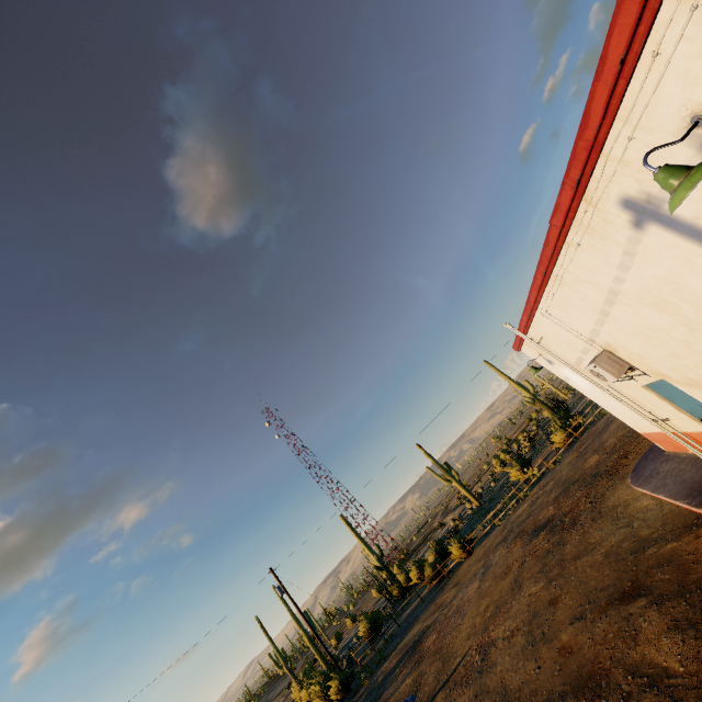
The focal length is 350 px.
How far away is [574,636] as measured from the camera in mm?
7395

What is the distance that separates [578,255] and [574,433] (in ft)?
66.5

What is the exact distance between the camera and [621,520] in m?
9.43

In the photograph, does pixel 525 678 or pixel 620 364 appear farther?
pixel 525 678

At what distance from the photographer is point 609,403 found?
1010 cm

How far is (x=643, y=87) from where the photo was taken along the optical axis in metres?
2.86

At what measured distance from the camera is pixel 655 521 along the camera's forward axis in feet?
26.7

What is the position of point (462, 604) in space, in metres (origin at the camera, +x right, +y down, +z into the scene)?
(4.97, 11.33, 15.66)

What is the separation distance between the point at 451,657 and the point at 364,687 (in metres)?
11.2

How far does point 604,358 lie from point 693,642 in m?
4.61

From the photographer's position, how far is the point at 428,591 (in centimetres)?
2572

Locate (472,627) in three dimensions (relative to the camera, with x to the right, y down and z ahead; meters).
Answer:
(4.32, 9.87, 12.51)

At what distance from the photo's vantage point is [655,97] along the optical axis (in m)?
2.86

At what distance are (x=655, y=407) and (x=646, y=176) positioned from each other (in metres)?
6.83

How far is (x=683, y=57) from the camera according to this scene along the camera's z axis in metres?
2.52

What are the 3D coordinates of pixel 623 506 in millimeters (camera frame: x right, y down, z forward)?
(7729, 4401, 9953)

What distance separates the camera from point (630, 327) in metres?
5.99

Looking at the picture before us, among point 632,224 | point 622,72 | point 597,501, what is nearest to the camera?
point 622,72

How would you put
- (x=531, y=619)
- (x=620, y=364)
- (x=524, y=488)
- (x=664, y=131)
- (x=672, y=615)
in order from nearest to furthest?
(x=664, y=131), (x=672, y=615), (x=620, y=364), (x=531, y=619), (x=524, y=488)

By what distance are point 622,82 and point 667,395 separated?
6940 mm

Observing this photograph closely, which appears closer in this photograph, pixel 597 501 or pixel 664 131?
pixel 664 131

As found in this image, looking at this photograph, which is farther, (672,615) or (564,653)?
(564,653)

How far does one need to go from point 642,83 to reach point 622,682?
8.12 metres
